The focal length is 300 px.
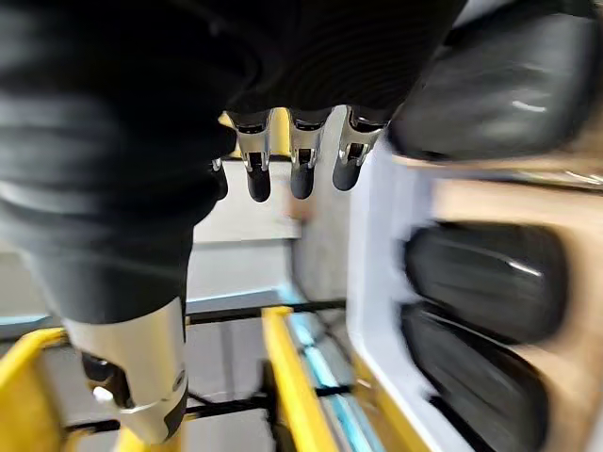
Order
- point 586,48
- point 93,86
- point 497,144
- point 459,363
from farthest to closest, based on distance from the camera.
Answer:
point 459,363
point 497,144
point 586,48
point 93,86

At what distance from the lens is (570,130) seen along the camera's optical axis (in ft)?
0.796

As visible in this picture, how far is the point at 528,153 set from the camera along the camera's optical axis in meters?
0.269

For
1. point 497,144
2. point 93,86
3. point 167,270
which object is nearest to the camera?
point 93,86

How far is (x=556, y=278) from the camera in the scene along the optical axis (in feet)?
0.932

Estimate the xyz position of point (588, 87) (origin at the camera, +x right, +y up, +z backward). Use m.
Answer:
(0.238, 0.121, -0.230)

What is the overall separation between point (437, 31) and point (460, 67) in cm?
33.6

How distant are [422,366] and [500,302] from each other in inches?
6.92

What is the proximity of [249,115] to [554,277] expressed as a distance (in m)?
0.333

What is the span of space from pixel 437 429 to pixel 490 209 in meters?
0.299

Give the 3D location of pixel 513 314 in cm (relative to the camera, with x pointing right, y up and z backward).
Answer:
(24.6, -8.0, -32.5)

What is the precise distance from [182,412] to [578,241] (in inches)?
13.96

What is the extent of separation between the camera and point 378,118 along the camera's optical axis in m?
0.103

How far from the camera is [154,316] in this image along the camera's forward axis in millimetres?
69

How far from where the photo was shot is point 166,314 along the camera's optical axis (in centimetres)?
7.1

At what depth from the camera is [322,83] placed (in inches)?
2.82

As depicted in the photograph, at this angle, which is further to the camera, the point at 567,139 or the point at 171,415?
the point at 567,139

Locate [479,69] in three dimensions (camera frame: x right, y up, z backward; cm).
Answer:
(19.6, 17.5, -30.3)

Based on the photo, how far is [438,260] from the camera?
42.2cm

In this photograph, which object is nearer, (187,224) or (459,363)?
(187,224)

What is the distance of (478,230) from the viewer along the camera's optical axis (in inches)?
14.23

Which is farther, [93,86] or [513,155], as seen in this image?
[513,155]

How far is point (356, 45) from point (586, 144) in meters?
0.297
